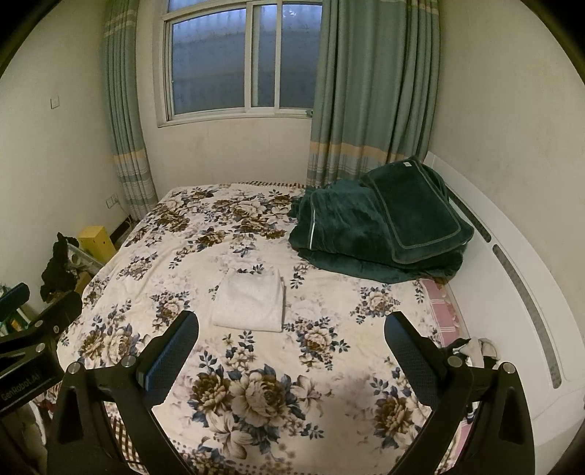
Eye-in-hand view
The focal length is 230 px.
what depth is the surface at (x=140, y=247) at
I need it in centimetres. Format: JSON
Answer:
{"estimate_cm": 89.8}
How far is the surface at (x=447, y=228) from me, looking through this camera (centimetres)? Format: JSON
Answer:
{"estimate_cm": 65.6}
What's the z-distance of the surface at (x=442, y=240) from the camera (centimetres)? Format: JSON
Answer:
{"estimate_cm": 65.0}
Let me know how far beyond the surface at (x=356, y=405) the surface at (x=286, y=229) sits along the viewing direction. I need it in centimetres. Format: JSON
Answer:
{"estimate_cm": 55.3}
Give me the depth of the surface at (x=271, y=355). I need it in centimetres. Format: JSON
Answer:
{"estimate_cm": 57.1}
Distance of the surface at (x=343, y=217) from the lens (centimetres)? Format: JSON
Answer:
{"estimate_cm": 82.8}
